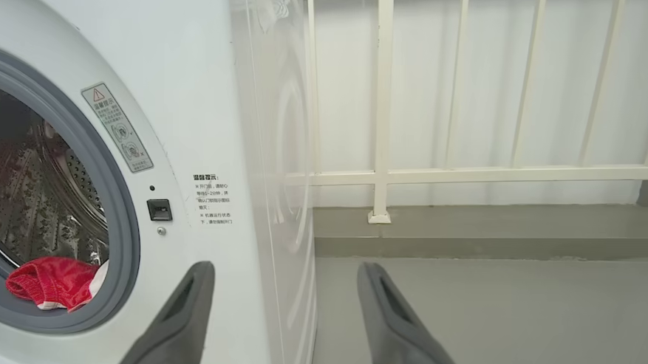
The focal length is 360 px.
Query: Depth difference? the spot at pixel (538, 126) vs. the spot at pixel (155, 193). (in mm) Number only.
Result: 829
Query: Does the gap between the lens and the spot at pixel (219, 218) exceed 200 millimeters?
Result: Yes
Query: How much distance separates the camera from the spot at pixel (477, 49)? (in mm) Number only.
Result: 1080
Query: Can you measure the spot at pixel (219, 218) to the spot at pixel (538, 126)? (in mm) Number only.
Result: 1120
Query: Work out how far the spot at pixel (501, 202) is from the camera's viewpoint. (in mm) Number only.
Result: 1253
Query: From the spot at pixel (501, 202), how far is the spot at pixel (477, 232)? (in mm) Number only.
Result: 208
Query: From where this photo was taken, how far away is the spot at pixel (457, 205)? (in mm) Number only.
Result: 1254
